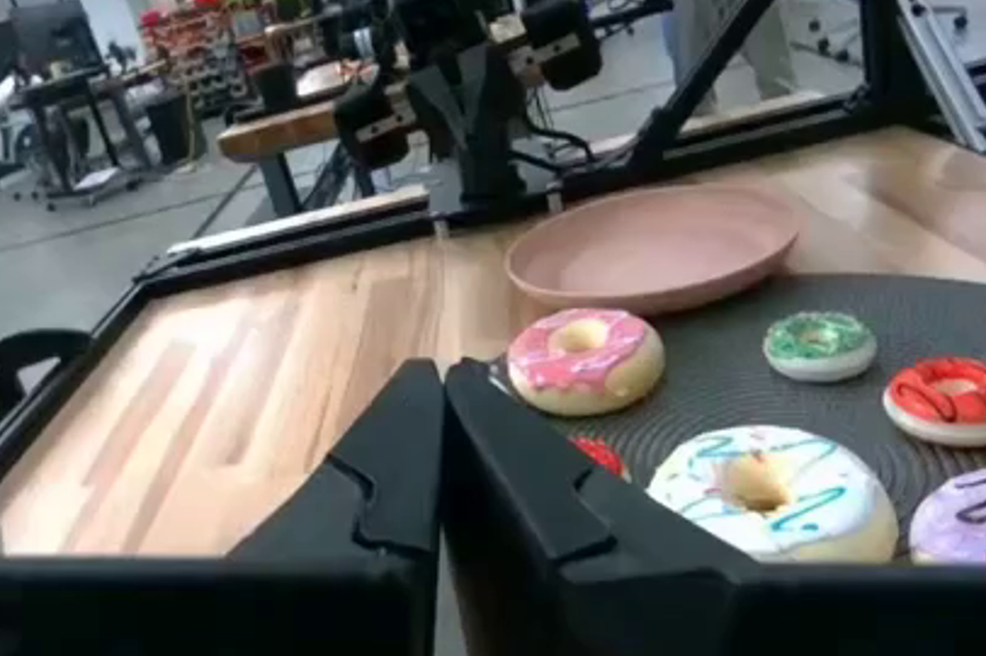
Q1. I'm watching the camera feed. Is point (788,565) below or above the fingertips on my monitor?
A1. Point (788,565) appears below the fingertips in the photo.

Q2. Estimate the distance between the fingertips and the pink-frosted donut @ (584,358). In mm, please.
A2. 326 mm away.

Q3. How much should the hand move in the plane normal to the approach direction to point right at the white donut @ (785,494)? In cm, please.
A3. To center the white donut @ (785,494) on the tool axis, the gripper moves 14.1 cm to the right and 12.2 cm down.

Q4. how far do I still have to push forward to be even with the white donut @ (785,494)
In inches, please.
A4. 5.9 in ahead.

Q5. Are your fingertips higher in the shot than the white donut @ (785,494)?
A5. Yes.

